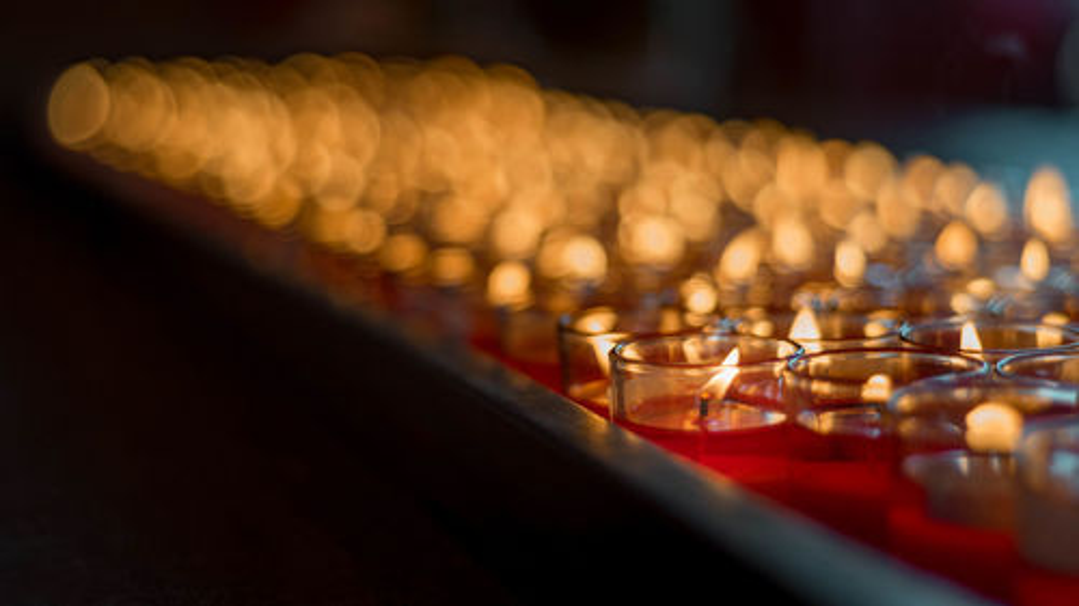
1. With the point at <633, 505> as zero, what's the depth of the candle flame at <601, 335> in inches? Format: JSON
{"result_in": 4.9}
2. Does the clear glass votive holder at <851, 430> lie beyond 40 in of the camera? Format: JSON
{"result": false}
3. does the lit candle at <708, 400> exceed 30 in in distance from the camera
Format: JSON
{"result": false}
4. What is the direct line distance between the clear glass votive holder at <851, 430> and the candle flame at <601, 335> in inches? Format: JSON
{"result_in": 4.0}
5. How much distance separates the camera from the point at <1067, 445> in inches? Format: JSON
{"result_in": 18.8}
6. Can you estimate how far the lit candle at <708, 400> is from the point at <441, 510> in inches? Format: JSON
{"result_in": 4.6}
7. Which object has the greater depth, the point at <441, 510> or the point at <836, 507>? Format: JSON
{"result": "point at <441, 510>"}
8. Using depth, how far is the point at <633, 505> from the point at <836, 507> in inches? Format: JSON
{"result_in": 3.0}
